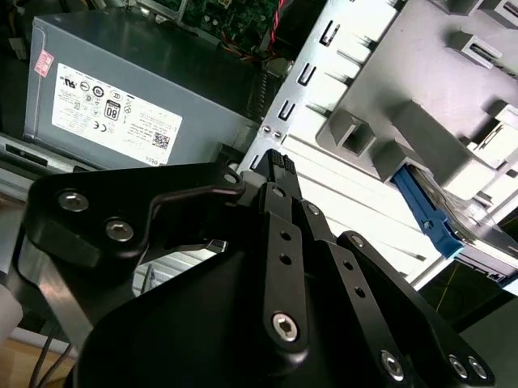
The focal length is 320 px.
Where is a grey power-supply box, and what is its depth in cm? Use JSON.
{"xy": [122, 97], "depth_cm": 19.6}
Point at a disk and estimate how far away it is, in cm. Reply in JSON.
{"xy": [430, 219], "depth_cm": 27.4}
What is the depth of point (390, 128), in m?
0.356
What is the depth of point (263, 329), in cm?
6.2
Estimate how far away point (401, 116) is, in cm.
34.1
